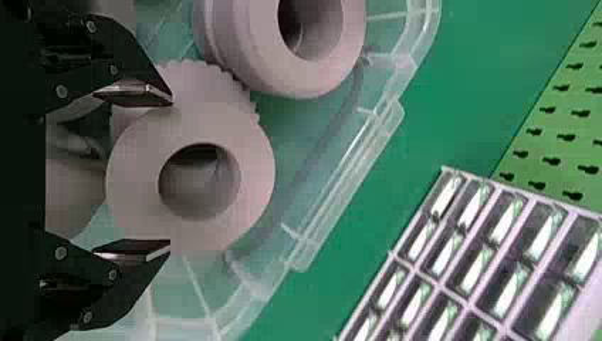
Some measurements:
Depth comparison between the point at (480, 276) and the point at (570, 287): which is farther?
Answer:
the point at (480, 276)
I need to know which is nearer the camera, the point at (127, 147) or the point at (355, 259).
Answer:
the point at (127, 147)
What's the camera's distance to the point at (362, 76)?
Answer:
22.8 centimetres
